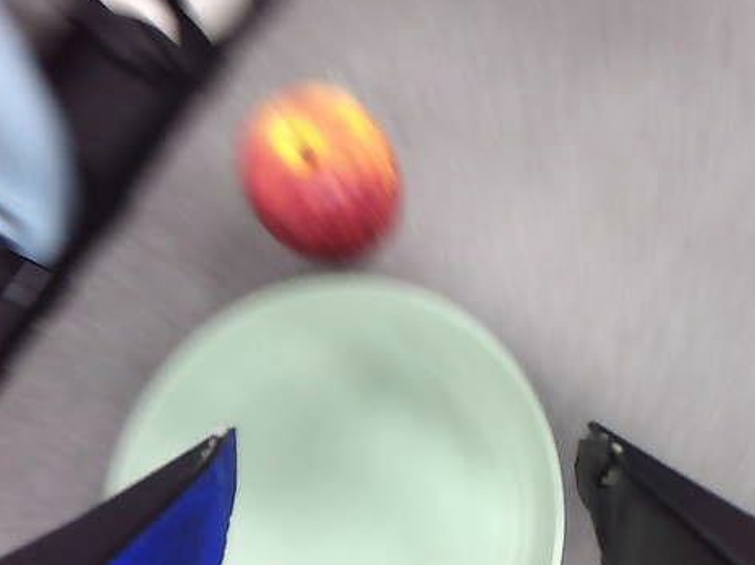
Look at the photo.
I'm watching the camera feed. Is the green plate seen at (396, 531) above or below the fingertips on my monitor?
Below.
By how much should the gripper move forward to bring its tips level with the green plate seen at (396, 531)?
14.9 cm.
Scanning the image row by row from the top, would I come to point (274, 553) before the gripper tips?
No.
